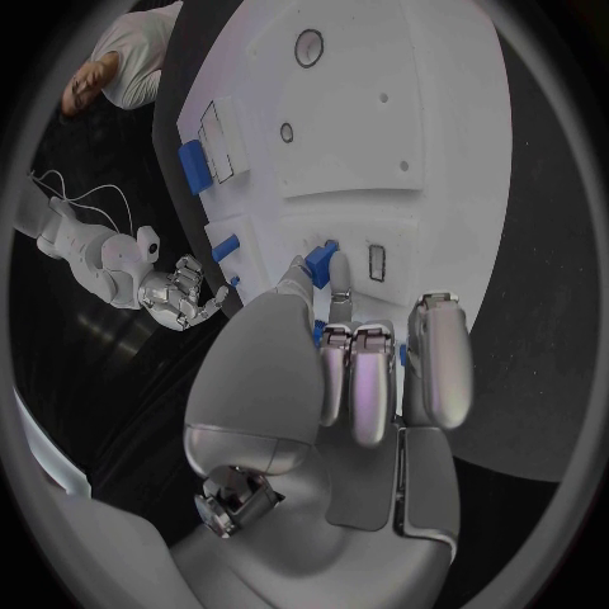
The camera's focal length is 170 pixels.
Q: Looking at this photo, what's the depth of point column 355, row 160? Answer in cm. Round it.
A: 8cm
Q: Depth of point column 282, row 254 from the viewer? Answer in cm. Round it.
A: 18cm
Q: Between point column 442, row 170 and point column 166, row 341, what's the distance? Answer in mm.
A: 1279mm
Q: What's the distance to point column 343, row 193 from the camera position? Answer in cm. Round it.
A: 11cm
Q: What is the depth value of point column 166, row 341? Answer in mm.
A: 872mm
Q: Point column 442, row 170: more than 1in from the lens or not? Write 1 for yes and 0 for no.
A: 1
